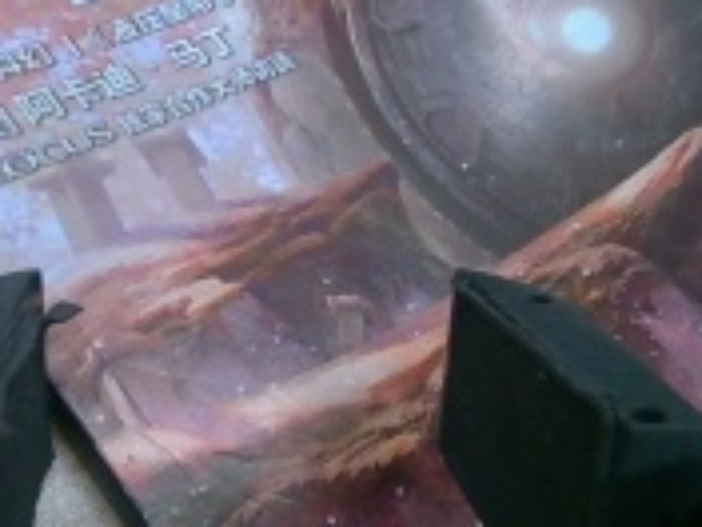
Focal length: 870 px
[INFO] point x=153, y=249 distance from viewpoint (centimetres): 12.4
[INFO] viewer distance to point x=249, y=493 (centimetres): 11.3
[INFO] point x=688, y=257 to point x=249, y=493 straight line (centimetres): 8.4
